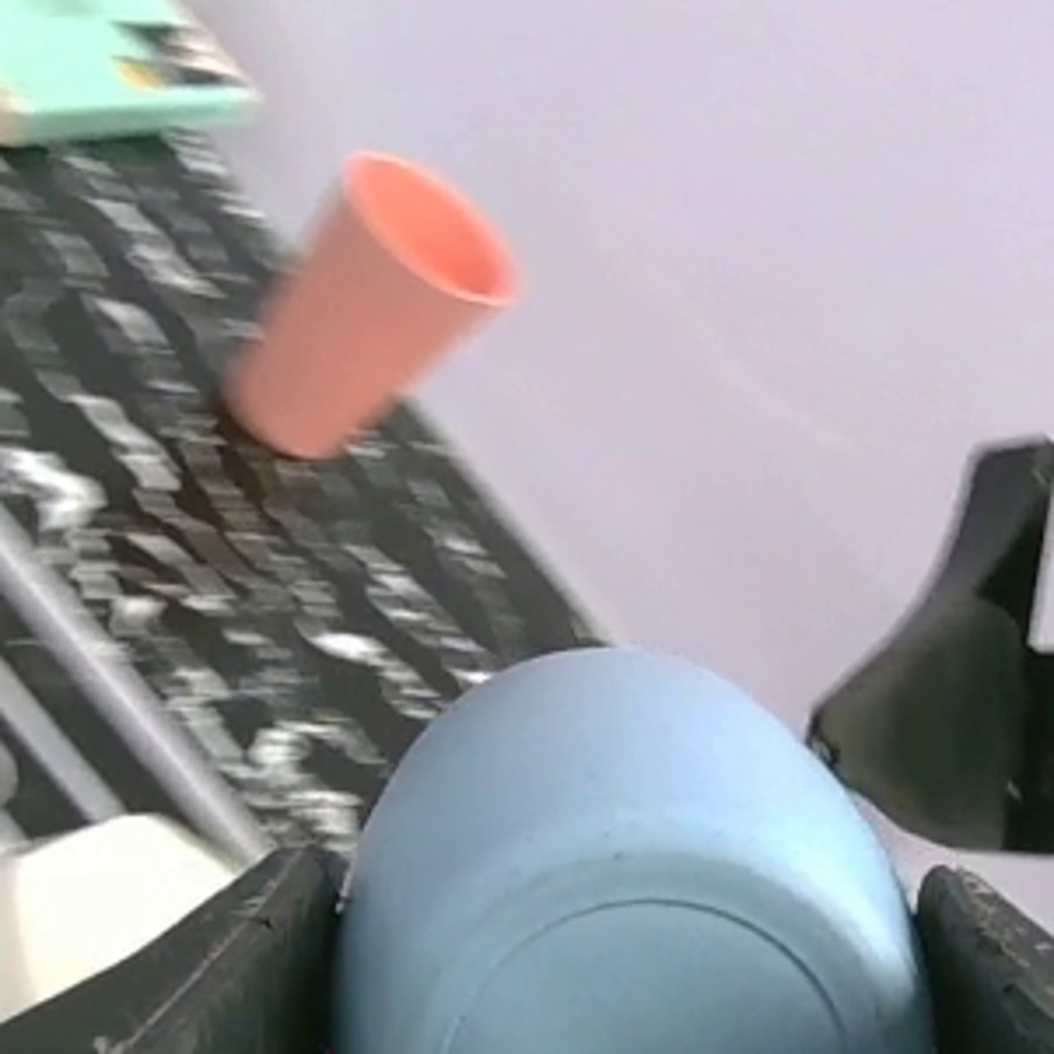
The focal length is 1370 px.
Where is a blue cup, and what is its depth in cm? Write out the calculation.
Location: (632, 1006)
Edge pixels: (337, 1013), (929, 1013)
Size in pixels = 929 − 337 = 592 px
Real size ≈ 5.3 cm
Distance from the camera = focal length × real size ÷ size in pixels = 1370 × 5.3 ÷ 592 = 12.3 cm
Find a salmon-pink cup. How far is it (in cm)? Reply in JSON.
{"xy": [407, 267], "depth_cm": 58.3}
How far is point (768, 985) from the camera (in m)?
0.117
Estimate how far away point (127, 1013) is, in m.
0.097
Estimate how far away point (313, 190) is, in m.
0.827
